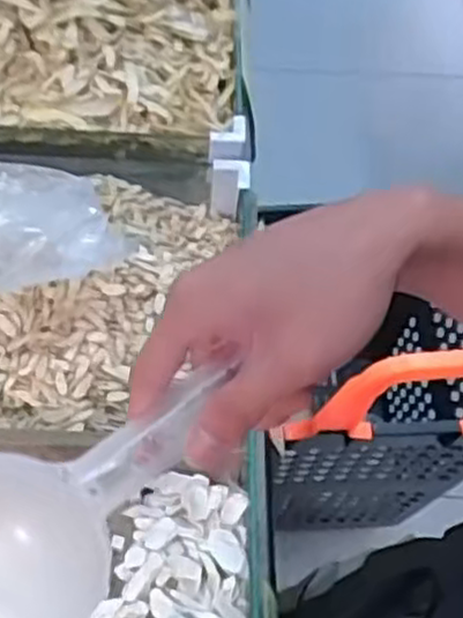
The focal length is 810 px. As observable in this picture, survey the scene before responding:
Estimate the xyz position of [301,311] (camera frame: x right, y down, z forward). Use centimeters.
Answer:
(2.8, 0.1, 33.3)

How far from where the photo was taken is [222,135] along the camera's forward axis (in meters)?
0.973

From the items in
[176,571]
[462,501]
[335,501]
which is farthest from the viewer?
[462,501]

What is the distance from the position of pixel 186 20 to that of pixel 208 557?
712 mm

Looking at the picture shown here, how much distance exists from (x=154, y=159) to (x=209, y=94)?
0.137 meters

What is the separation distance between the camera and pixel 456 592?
0.409 m

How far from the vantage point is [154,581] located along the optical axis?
652 millimetres

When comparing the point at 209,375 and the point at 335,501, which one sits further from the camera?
the point at 335,501

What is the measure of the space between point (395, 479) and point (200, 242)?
58.0 centimetres

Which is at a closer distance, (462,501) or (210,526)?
(210,526)

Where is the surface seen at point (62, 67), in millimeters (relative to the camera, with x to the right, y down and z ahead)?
(-199, -282, 966)

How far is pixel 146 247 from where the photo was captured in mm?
867

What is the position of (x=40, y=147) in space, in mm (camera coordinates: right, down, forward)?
(-223, -188, 951)

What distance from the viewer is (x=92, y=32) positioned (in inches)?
39.10

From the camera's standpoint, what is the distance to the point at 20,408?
72.1 cm

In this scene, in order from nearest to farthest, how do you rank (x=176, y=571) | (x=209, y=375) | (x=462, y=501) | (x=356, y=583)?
(x=209, y=375) < (x=356, y=583) < (x=176, y=571) < (x=462, y=501)

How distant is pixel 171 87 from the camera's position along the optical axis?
1.014m

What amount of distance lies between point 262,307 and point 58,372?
1.456 ft

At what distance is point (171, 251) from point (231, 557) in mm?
356

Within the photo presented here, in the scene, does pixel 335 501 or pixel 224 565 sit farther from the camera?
pixel 335 501

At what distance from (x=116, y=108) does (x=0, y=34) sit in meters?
0.153

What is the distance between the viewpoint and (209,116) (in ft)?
3.381

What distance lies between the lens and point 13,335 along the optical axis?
72.5cm
